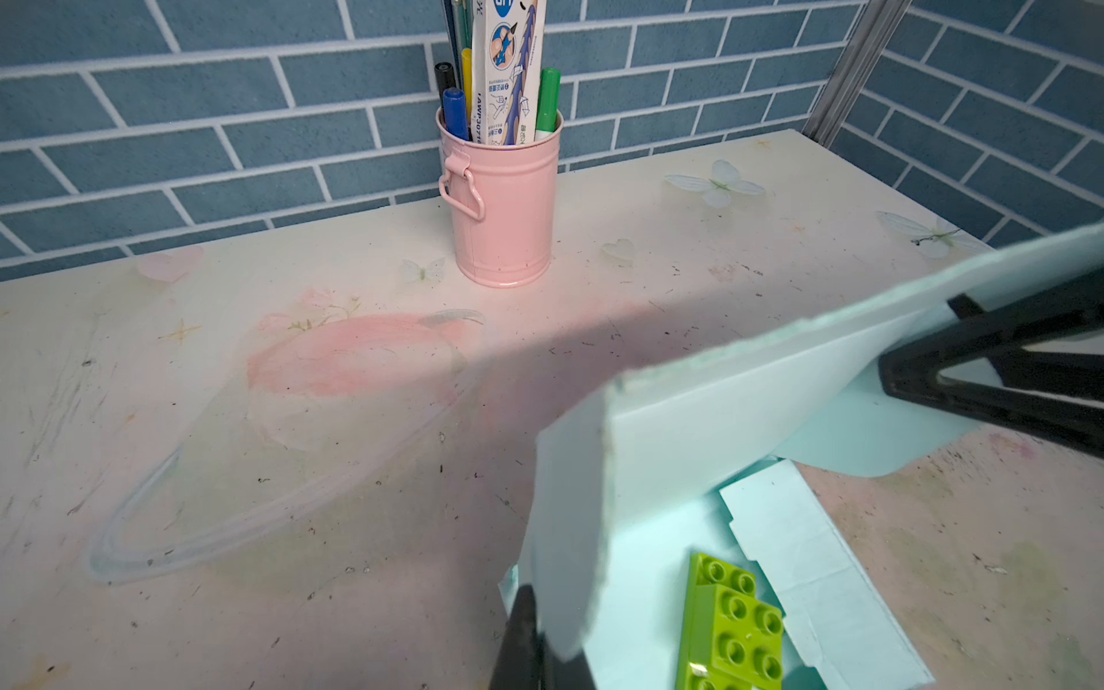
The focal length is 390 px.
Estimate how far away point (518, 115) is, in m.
0.299
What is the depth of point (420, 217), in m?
0.426
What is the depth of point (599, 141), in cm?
49.5
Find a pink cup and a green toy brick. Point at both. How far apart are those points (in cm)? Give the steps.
Pink cup: pixel (503, 202), depth ~ 30.1 cm
Green toy brick: pixel (730, 650), depth ~ 17.0 cm
Offset in the image plane ~ 26.3 cm
Depth offset = 30.1 - 17.0 = 13.1 cm
Straight-line distance = sqrt(offset in the image plane**2 + depth offset**2) = sqrt(26.3**2 + 13.1**2) = 29.4 cm
